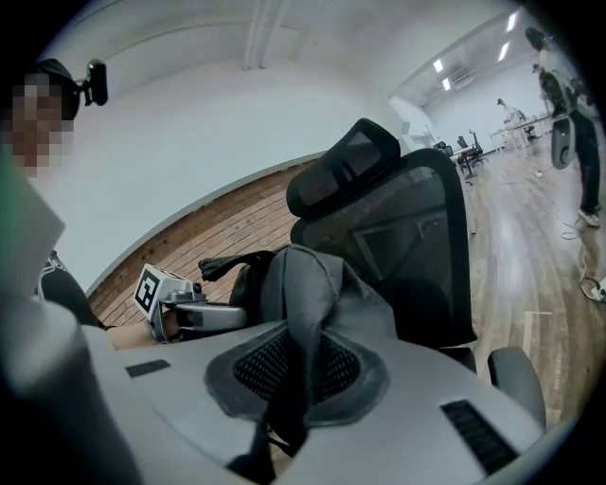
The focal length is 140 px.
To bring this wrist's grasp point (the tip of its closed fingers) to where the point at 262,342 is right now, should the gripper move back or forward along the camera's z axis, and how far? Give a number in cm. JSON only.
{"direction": "back", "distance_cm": 3.5}

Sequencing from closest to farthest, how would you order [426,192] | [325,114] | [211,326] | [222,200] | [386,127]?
[211,326]
[426,192]
[222,200]
[325,114]
[386,127]

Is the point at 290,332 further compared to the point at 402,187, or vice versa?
the point at 402,187

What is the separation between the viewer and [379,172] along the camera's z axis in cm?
29.6

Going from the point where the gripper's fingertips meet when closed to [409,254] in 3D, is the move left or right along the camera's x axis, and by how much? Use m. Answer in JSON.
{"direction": "right", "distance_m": 0.259}

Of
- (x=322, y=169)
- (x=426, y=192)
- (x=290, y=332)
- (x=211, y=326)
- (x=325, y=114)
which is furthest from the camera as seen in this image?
(x=325, y=114)

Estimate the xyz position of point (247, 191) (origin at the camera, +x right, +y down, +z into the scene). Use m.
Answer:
(-0.375, -0.357, 0.885)

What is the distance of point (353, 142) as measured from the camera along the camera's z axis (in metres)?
0.31

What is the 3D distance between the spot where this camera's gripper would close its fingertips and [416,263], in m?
0.33

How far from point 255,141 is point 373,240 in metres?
0.96

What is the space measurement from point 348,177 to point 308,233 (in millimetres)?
221

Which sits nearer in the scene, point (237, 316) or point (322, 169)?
point (237, 316)

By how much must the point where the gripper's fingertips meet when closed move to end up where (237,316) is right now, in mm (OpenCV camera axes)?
(-76, 36, 51)

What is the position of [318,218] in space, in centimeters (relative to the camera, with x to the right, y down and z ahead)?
(4.8, -8.7, 45.6)

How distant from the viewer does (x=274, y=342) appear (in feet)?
0.26

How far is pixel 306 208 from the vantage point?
0.45 m

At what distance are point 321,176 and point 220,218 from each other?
2.292ft

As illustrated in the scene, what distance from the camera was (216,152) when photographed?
70.2 cm

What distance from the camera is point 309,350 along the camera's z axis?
0.289 feet

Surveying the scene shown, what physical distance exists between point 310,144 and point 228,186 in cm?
68.0

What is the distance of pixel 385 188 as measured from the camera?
305 millimetres

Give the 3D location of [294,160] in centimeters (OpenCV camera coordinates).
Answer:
(-6.3, -59.8, 92.0)

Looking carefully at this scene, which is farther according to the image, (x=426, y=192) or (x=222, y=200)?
(x=222, y=200)

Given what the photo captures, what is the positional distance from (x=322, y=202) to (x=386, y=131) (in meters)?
0.25

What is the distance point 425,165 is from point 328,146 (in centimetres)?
101.8

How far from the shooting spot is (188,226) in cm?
72.4

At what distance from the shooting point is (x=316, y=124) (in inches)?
39.51
